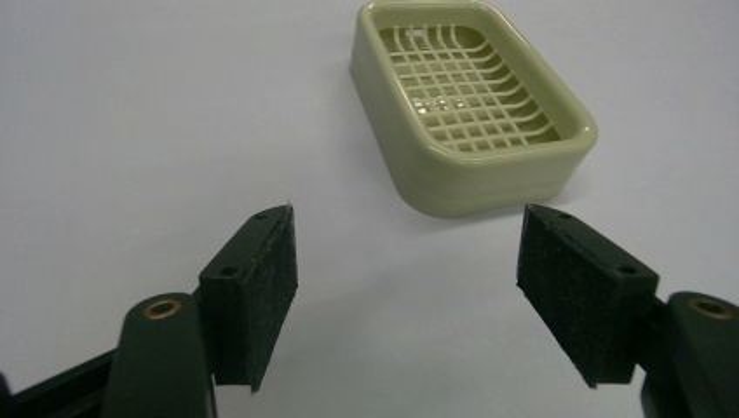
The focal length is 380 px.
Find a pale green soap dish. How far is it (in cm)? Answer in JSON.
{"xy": [483, 126], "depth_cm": 17.7}
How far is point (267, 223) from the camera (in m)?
0.088
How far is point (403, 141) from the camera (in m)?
0.156
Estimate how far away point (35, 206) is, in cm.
14.4
